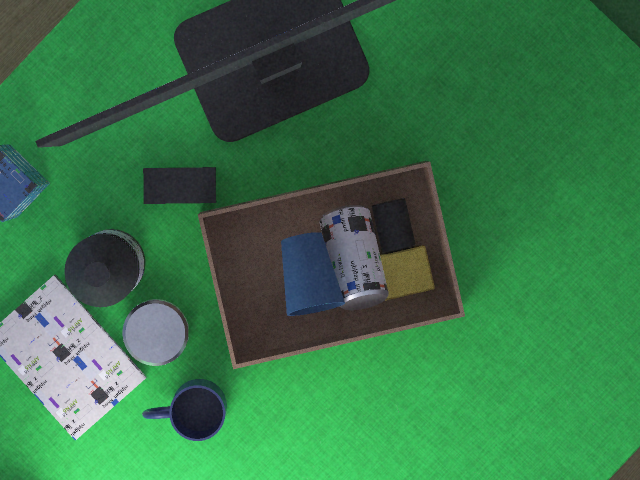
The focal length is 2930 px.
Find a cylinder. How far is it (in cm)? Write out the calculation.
Position in the image: (393, 225)
Endpoints: (388, 201), (399, 249)
Apparent size = √((399 - 388)² + (249 - 201)²) = 49 px
Real size ≈ 6.3 cm
Depth = focal length × real size / apparent size = 2930 × 6.3 / 49 = 376.7 cm
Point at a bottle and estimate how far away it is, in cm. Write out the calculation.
Position in the image: (104, 267)
Endpoints: (79, 242), (129, 291)
Apparent size = √((129 - 79)² + (291 - 242)²) = 70 px
Real size ≈ 8.5 cm
Depth = focal length × real size / apparent size = 2930 × 8.5 / 70 = 355.8 cm
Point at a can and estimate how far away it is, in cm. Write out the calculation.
Position in the image: (354, 256)
Endpoints: (342, 206), (365, 308)
Apparent size = √((365 - 342)² + (308 - 206)²) = 105 px
Real size ≈ 13.4 cm
Depth = focal length × real size / apparent size = 2930 × 13.4 / 105 = 373.9 cm
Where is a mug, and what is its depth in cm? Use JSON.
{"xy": [194, 410], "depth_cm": 381.6}
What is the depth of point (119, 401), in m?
3.799
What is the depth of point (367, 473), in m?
3.826
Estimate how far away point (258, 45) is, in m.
3.307
